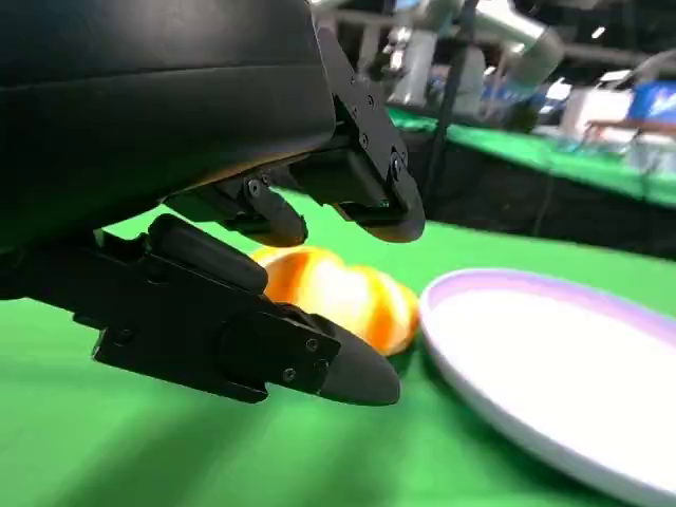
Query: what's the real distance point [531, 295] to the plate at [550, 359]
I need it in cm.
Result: 7.2 centimeters
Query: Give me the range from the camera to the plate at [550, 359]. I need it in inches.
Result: 9.5 inches
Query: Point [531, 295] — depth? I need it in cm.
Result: 30.5 centimeters
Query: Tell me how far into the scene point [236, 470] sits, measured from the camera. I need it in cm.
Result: 14.4 centimeters
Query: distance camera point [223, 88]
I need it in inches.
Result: 2.5 inches
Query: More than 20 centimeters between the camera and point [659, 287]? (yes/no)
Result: yes
